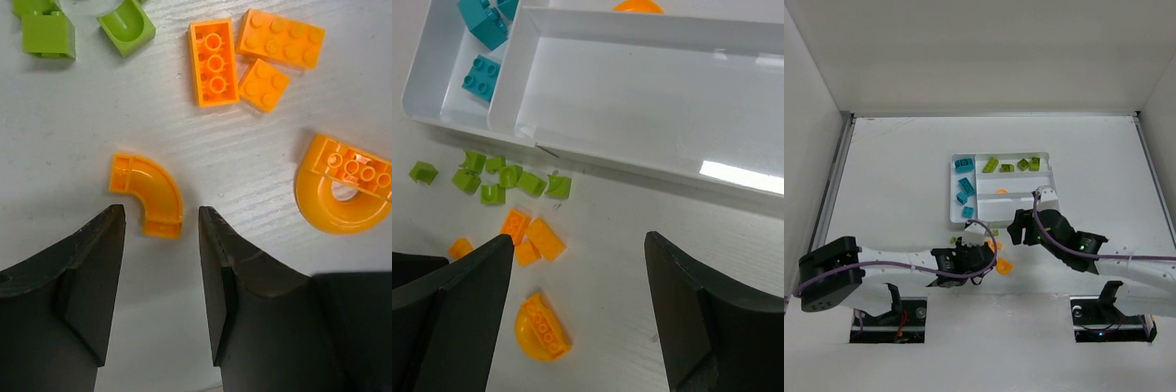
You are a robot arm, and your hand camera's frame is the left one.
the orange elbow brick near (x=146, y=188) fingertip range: 1.3 cm
